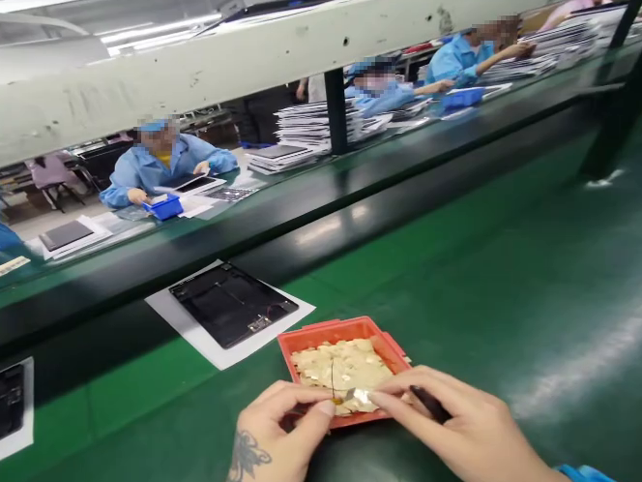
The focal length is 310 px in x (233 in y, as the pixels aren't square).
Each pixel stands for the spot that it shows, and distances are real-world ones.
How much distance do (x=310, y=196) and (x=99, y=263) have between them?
845 mm

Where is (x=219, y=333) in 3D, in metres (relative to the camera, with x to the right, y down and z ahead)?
(-0.164, 0.205, 0.481)

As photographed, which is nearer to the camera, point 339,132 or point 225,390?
point 225,390

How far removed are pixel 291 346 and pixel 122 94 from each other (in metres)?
0.407

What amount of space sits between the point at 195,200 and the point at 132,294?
1.873 feet

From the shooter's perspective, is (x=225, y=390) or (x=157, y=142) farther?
(x=157, y=142)

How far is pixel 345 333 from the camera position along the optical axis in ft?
1.517

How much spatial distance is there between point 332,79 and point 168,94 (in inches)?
41.52

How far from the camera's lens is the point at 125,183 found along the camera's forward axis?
1187mm

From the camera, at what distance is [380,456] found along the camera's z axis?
1.184 feet

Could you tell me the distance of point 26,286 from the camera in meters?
0.669

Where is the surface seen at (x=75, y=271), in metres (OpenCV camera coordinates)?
(-0.738, 0.123, 0.770)

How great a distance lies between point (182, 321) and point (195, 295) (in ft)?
0.279

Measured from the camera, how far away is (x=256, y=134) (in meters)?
4.612

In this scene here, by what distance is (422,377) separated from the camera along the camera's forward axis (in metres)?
0.271

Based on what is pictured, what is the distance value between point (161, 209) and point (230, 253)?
41.3 centimetres

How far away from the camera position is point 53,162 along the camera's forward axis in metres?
3.125

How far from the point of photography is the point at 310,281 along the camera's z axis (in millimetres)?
598

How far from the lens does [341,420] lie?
34.4cm

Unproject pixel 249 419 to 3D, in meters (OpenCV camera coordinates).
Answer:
(-0.055, 0.187, 0.231)

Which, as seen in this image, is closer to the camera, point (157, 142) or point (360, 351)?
point (360, 351)
